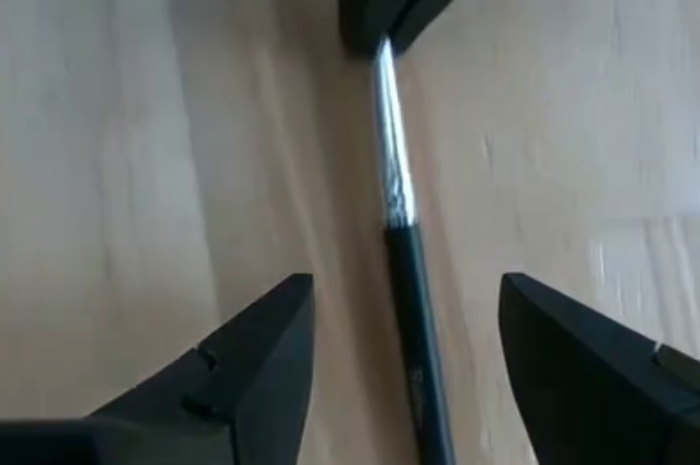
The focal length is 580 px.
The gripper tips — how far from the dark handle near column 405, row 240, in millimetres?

Around 20 mm to the dark handle near column 405, row 240.

